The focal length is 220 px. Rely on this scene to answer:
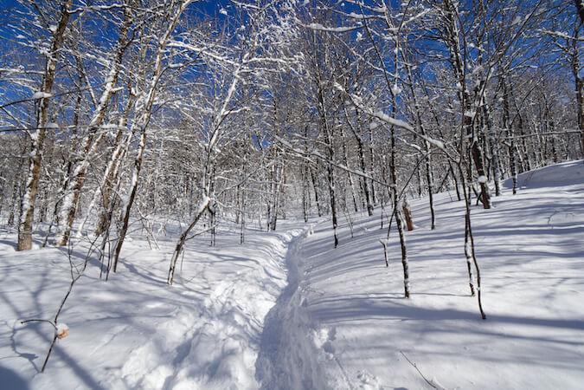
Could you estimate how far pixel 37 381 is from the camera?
1.71 meters

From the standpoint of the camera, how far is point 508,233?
12.1ft

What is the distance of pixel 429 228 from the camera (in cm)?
575

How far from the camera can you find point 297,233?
14398 mm

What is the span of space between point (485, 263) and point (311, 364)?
2.61 m

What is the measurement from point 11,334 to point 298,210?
30.2 meters

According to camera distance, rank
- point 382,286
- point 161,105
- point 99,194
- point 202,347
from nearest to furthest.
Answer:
point 202,347 → point 382,286 → point 161,105 → point 99,194

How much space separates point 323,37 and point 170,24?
415cm

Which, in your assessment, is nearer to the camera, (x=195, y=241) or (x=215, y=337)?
(x=215, y=337)

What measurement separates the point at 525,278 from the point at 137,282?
18.1 ft

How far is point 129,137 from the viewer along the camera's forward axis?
13.0 feet

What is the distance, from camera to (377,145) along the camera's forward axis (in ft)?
40.7

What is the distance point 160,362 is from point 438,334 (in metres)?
2.77

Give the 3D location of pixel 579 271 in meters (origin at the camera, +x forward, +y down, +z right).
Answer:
(2.29, 0.80, 3.01)

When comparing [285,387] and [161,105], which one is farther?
[161,105]

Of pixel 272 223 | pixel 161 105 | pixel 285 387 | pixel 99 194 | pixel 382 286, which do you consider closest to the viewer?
pixel 285 387

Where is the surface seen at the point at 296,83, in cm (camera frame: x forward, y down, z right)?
(947, -480, 19)

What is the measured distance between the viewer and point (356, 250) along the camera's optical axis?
564 centimetres

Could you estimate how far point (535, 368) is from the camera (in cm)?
145

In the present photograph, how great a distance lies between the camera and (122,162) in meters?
4.91

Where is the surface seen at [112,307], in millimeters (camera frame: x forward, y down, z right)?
(2914, 1490, -2393)

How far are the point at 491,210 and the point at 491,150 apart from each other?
5.94 metres

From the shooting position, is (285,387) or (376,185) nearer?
(285,387)
